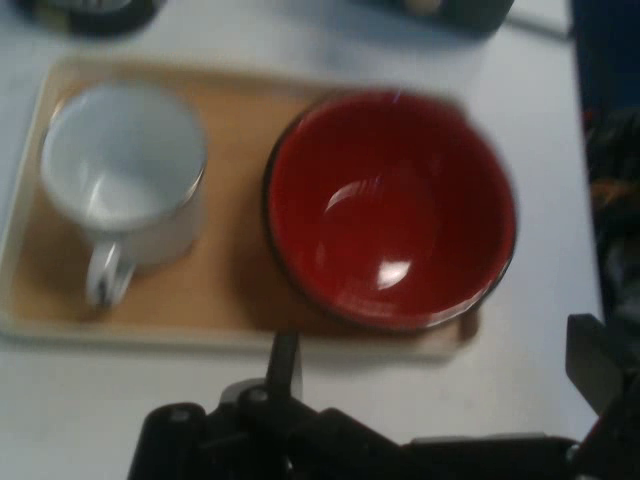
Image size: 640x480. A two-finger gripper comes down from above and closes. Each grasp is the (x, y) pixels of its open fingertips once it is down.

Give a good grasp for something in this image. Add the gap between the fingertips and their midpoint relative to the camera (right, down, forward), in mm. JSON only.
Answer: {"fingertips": [[44, 205], [212, 215]], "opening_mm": 90, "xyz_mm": [-107, -16, 341]}

